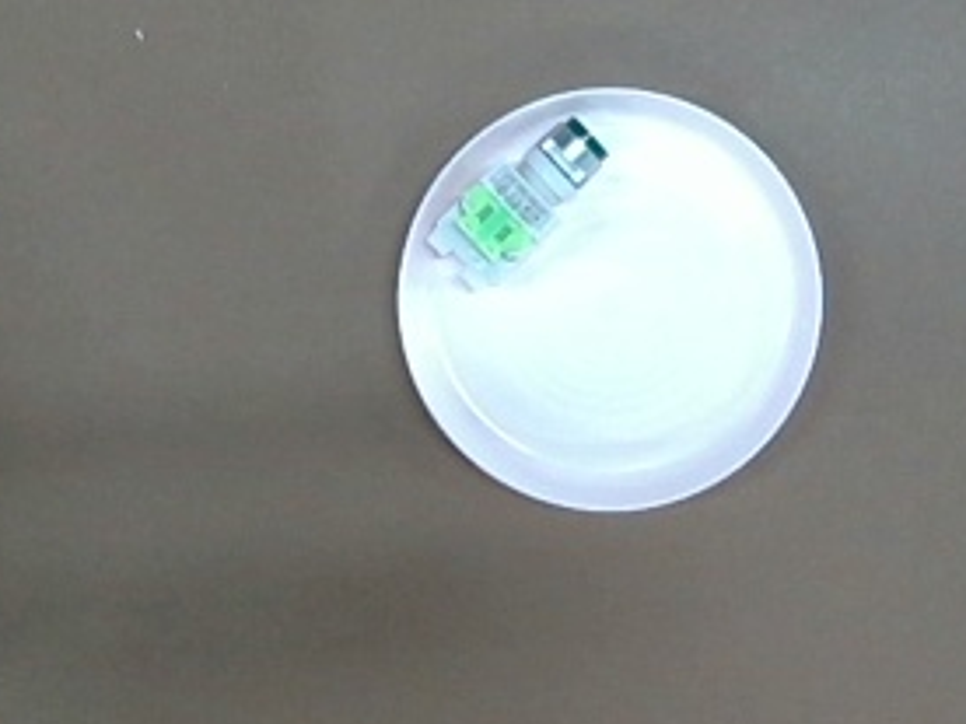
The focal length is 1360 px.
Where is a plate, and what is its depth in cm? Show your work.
Pixel: (638, 358)
Edges: (400, 299), (820, 299)
Size in pixels = 820 - 400 = 420 px
Physical size ≈ 18.5 cm
Depth = focal length × physical size / size in pixels = 1360 × 18.5 / 420 = 59.9 cm
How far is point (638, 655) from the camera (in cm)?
62.1
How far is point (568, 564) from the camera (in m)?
0.62
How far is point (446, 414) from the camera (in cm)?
60.1
